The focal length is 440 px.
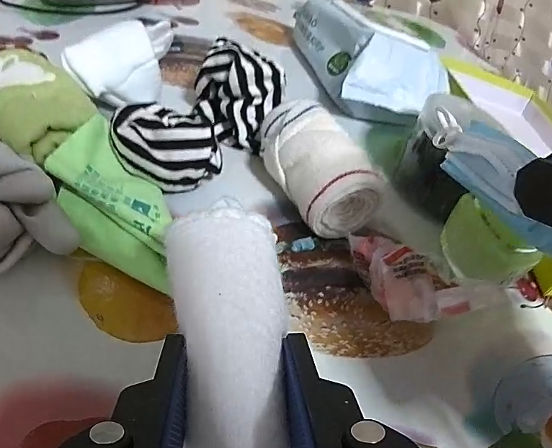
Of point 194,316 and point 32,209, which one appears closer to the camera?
point 194,316

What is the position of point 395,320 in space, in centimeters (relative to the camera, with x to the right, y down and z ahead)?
(6.0, 4.7, 21.1)

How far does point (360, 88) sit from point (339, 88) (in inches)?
0.87

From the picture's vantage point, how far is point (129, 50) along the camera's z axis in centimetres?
24.6

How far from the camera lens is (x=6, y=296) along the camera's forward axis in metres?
0.162

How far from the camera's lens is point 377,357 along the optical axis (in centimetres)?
19.3

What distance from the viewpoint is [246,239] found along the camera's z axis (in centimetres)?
12.9

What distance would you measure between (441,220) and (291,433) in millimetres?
210

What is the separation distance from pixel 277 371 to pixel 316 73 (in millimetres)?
301

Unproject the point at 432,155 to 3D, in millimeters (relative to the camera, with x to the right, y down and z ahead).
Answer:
(94, -41, 253)

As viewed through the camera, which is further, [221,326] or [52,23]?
[52,23]

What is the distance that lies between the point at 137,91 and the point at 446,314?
0.211 metres

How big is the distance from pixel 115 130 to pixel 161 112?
38 mm

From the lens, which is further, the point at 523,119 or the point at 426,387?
the point at 523,119

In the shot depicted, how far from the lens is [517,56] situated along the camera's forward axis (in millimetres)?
779

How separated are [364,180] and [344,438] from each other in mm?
150

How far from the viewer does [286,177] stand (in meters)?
0.229

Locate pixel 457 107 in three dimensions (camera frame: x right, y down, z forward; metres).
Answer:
(0.119, -0.075, 0.266)

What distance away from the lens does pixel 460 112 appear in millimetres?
262

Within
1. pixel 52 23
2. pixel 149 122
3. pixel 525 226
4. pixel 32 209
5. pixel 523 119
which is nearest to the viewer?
pixel 525 226

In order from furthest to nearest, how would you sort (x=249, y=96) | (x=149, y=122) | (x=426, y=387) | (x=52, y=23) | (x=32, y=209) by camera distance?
1. (x=52, y=23)
2. (x=249, y=96)
3. (x=149, y=122)
4. (x=426, y=387)
5. (x=32, y=209)

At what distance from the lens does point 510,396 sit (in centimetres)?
19.4

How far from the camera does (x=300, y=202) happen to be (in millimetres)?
221
